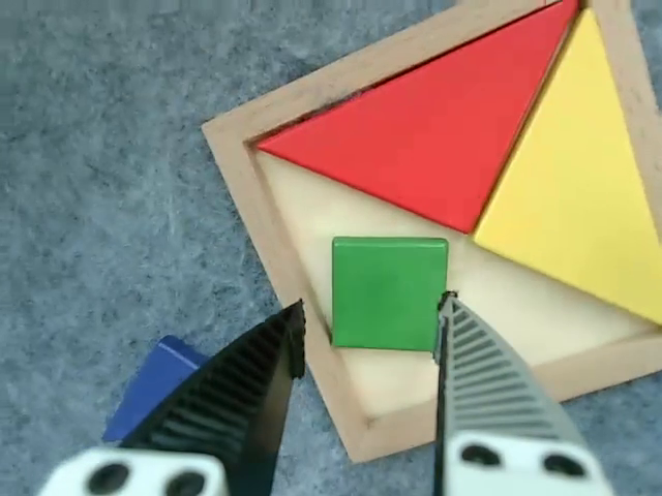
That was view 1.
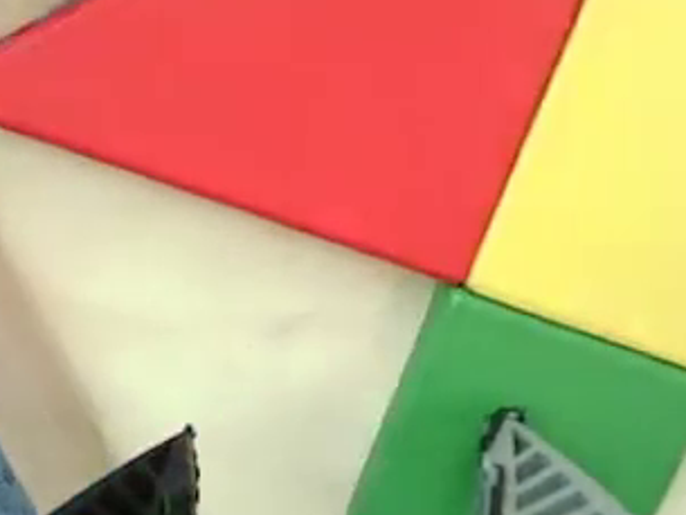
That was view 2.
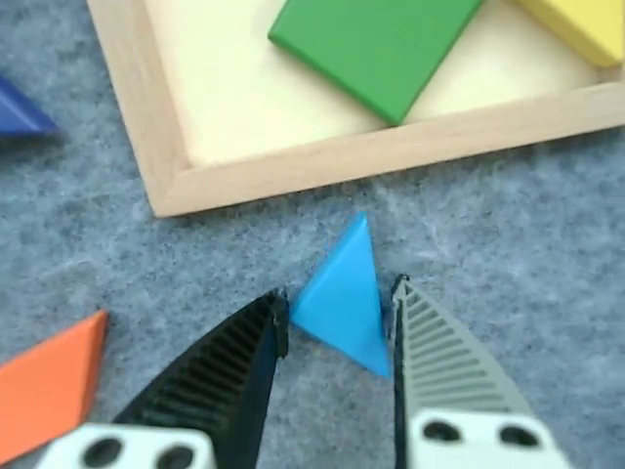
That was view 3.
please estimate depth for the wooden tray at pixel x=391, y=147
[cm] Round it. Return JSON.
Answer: {"value_cm": 10}
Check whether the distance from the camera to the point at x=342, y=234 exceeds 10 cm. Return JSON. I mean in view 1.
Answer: {"value": true}
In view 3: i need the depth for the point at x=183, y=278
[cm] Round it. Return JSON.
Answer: {"value_cm": 12}
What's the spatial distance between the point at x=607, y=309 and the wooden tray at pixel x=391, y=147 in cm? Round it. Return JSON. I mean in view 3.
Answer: {"value_cm": 8}
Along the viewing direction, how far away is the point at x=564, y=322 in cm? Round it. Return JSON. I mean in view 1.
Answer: {"value_cm": 15}
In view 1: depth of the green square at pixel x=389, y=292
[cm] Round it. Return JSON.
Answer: {"value_cm": 14}
